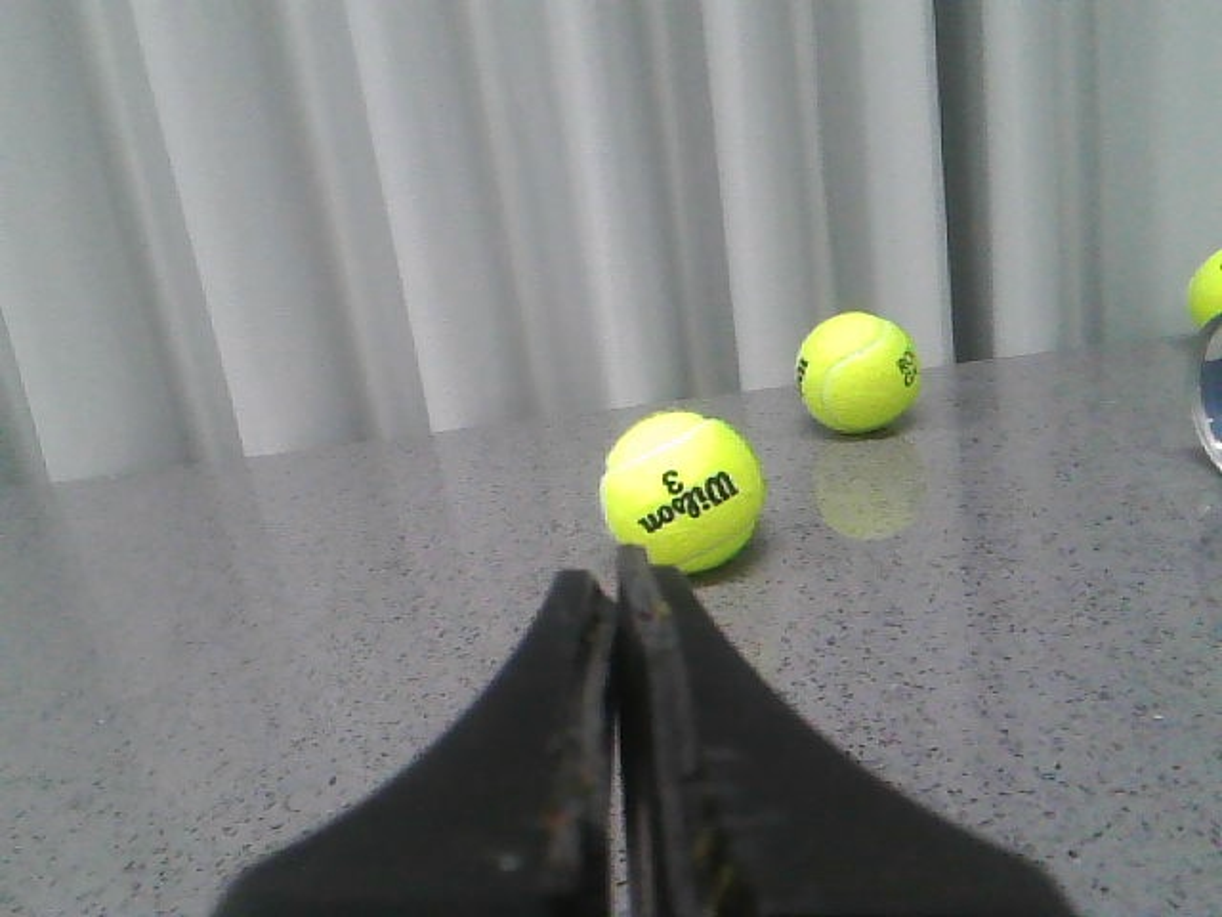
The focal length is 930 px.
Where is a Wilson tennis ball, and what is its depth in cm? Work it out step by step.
Position in the image: (680, 491)
Edges: (605, 469), (760, 511)
Size in pixels = sqrt((760 - 605)**2 + (511 - 469)**2) = 161 px
True size ~ 6.5 cm
Depth = focal length * true size / size in pixels = 930 * 6.5 / 161 = 37.5 cm
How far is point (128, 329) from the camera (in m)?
0.685
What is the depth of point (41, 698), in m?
0.381
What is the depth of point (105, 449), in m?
0.699
